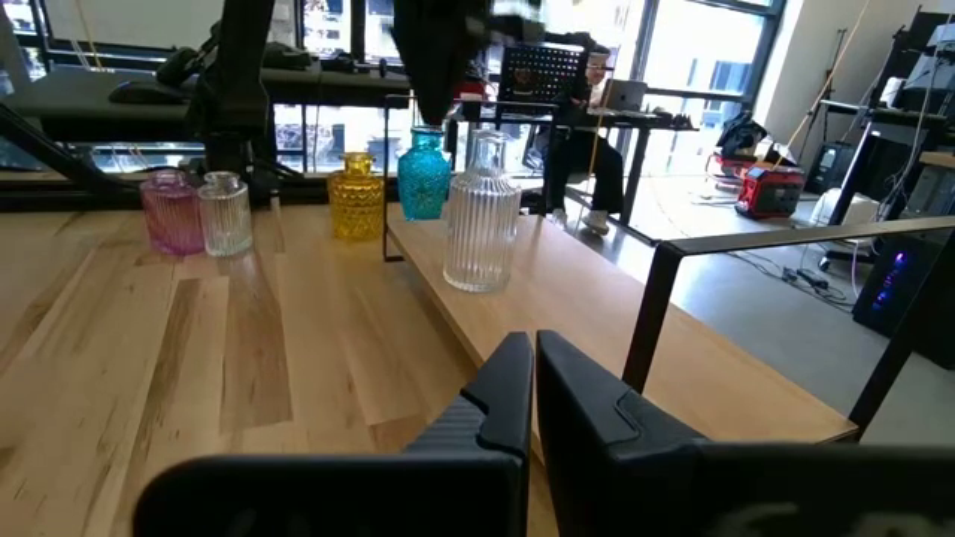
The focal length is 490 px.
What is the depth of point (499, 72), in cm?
250.7
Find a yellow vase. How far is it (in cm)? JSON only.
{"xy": [355, 188], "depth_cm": 58.9}
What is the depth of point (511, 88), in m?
2.465
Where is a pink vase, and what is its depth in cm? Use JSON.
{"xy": [170, 199], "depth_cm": 49.7}
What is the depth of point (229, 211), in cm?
51.6
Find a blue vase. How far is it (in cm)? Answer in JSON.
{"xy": [423, 164], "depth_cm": 63.6}
